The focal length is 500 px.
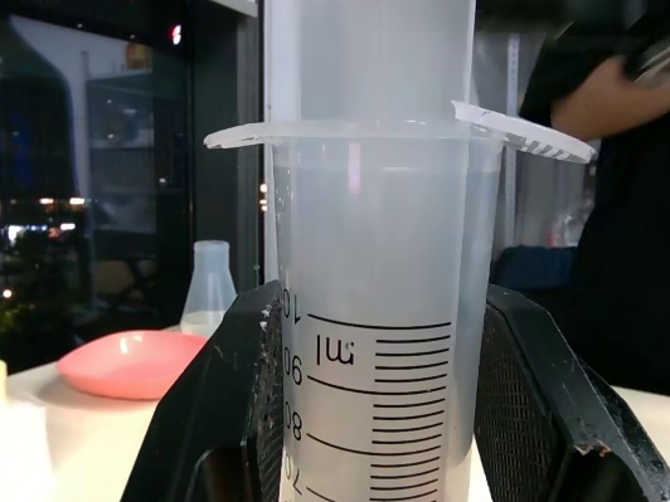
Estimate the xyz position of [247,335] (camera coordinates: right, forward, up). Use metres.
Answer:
(-0.014, 0.077, -0.013)

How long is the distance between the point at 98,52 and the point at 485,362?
1.034 meters

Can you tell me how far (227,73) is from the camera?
3.069ft

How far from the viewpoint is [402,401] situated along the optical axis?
0.249 feet

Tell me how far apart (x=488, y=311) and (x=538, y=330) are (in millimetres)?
10

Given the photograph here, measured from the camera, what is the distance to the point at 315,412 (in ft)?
0.263

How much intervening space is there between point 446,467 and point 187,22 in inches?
41.47

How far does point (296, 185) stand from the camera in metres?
0.078

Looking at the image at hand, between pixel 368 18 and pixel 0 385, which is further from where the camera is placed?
pixel 0 385

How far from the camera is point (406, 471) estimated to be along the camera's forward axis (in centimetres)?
7.8

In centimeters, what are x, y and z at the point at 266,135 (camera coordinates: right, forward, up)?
(-1.1, 8.0, 1.9)

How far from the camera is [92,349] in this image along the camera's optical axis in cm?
60.8

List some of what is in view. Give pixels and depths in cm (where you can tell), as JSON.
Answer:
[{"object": "person", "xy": [641, 203]}, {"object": "scaled barrel", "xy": [375, 344], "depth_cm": 7.5}, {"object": "pink bowl", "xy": [130, 361], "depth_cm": 61.0}]

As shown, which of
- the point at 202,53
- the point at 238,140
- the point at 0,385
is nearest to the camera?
the point at 238,140

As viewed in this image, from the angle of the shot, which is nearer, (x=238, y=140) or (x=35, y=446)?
(x=238, y=140)

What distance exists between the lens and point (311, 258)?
0.254 ft

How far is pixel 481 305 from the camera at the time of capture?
8.1cm
